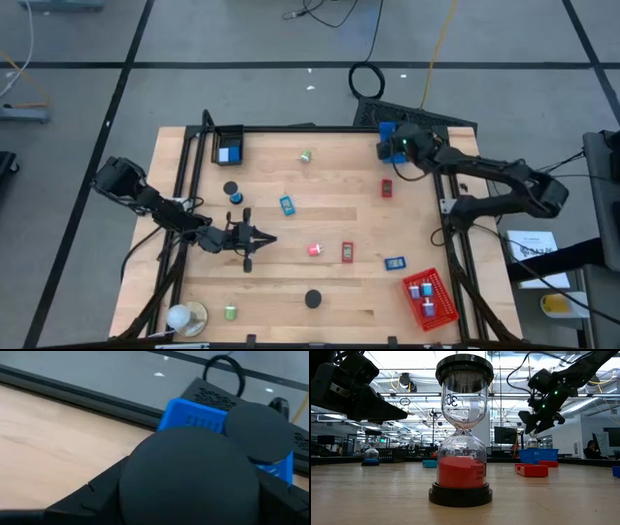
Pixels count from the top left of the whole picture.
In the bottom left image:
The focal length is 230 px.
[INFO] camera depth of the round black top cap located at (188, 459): 0.074 meters
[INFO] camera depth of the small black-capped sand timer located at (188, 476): 0.071 meters
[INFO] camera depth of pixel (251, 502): 0.071 meters
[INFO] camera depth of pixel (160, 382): 1.484 meters
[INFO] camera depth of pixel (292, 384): 1.490 meters
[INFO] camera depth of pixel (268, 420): 0.153 meters
